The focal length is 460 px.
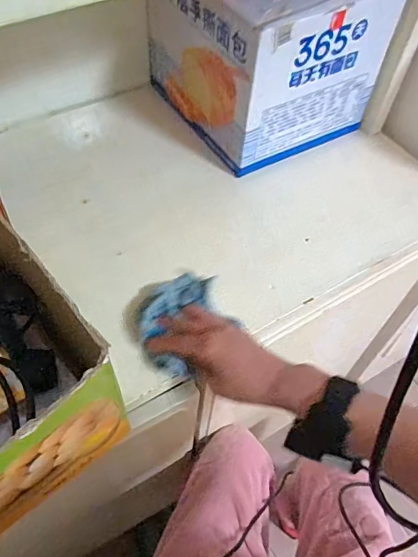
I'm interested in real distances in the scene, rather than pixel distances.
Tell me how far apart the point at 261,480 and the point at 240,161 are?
17.62 inches

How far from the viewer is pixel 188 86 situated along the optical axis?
2.222ft

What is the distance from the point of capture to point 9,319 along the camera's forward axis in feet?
1.274

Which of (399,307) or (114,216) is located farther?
(399,307)

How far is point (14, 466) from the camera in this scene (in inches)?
11.48

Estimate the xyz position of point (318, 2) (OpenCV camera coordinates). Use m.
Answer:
(0.117, -0.294, 0.523)

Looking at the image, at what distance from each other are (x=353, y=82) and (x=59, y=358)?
530 mm

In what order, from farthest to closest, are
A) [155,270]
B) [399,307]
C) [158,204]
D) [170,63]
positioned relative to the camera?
[399,307], [170,63], [158,204], [155,270]

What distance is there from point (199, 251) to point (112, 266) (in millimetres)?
108

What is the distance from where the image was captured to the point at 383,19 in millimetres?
595

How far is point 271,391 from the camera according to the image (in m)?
0.406

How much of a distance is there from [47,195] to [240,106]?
10.48 inches

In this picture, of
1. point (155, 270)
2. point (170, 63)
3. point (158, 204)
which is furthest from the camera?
point (170, 63)

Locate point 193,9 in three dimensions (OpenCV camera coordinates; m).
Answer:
(-0.020, -0.322, 0.582)

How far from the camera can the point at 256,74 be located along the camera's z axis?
53.8 centimetres

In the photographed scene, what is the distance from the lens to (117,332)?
1.622 ft

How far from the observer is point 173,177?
25.49 inches

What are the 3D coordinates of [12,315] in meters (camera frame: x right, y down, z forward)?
(-0.169, 0.032, 0.390)

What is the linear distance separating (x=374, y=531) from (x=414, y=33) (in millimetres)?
635

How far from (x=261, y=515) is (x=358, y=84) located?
60.9cm

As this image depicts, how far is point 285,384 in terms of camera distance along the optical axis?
404 mm

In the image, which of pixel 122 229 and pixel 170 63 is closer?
pixel 122 229
